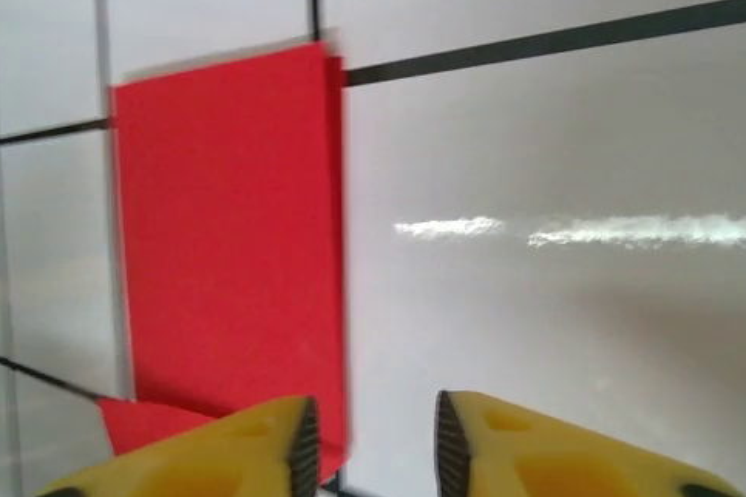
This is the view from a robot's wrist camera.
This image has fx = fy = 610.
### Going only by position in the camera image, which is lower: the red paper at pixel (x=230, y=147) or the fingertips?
The fingertips.

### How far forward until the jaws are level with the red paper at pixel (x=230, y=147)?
9cm.

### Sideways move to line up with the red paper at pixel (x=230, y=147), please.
Left: 4cm.

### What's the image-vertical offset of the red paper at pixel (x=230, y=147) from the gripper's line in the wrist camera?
Up: 1cm.

